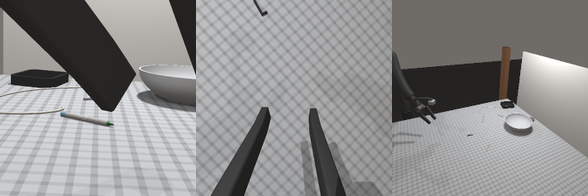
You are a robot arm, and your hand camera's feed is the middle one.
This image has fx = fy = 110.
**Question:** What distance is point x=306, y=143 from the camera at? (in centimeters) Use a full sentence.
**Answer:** The estimated depth of point x=306, y=143 from the camera is 23.5 centimeters.

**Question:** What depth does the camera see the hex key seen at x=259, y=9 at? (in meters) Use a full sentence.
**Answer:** Relative to the camera, the hex key seen at x=259, y=9 sits at a depth of 0.236 meters.

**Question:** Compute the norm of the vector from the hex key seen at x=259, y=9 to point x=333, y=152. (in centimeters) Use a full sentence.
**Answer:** A string stretched from the hex key seen at x=259, y=9 to point x=333, y=152 would measure 35.6 centimeters.

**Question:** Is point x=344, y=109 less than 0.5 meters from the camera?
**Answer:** Yes.

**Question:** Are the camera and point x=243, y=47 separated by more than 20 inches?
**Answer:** No.

